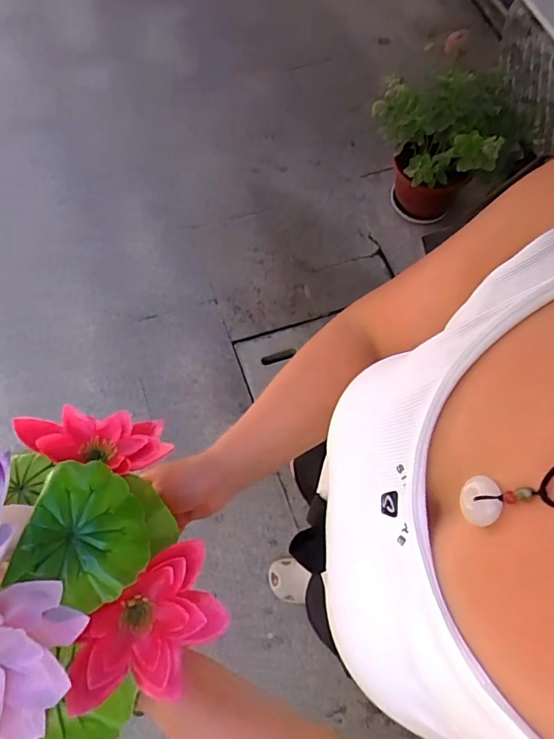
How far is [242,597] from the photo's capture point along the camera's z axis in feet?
4.303

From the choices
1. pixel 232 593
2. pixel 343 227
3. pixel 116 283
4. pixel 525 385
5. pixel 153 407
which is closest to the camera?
pixel 525 385

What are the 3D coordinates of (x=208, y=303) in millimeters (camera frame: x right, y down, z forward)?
(-230, -219, 1687)

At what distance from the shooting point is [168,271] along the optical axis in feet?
5.559

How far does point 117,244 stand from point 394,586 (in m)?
1.617

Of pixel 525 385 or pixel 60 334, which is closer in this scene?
pixel 525 385

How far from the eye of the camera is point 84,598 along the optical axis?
0.329 metres

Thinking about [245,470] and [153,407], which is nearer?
[245,470]

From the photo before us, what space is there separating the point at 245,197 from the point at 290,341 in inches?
23.38

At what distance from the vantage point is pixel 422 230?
1797mm

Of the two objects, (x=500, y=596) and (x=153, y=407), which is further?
(x=153, y=407)

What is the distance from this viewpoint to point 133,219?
174.1cm

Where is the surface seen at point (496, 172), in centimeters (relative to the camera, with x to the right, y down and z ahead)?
(68.9, -61.6, 157.9)

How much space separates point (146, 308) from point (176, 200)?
16.10 inches

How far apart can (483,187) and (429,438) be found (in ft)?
5.061

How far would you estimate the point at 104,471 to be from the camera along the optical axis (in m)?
0.370

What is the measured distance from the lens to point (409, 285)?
0.418 metres

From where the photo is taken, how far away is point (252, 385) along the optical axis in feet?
5.064

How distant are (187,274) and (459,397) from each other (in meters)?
1.506

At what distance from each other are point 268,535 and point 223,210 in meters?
1.130

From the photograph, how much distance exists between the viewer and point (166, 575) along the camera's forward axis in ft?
1.246

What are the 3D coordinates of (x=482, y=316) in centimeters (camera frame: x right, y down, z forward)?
(11.8, -3.1, 29.0)

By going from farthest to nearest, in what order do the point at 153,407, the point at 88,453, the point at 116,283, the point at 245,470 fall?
the point at 116,283, the point at 153,407, the point at 245,470, the point at 88,453
